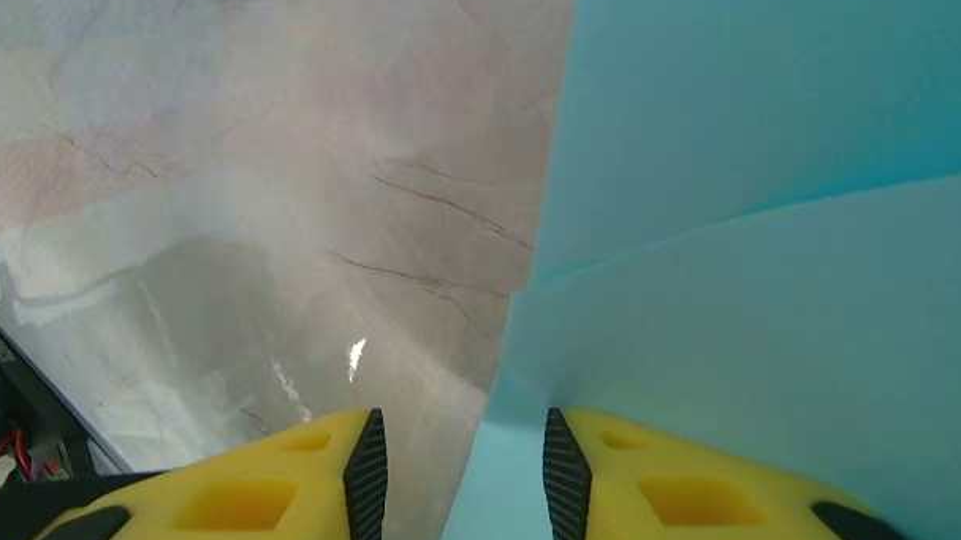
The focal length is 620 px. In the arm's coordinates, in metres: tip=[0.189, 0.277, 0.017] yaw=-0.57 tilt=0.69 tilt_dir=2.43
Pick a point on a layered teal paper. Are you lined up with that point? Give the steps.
Layered teal paper: at (749, 140)
Spot straight below the gripper: (498, 411)
Error right in the picture ≈ 0.031 m
Error up in the picture ≈ 0.050 m
Picture right, in the arm's axes = (cos(yaw), sin(yaw)) = (cos(-0.57), sin(-0.57)) = (0.842, -0.540)
Picture up, in the arm's axes = (-sin(yaw), cos(yaw)) = (0.540, 0.842)
Move = error right × picture right + error up × picture up = 0.031 × (0.842, -0.540) + 0.050 × (0.540, 0.842) = (0.053, 0.025) m
Target = tip + move = (0.189, 0.277) + (0.053, 0.025) = (0.242, 0.302) m
Length of the move = √(0.053² + 0.025²) = 0.059 m
Lined up (within 0.02 m)? 0.059 ≥ 0.02, so no
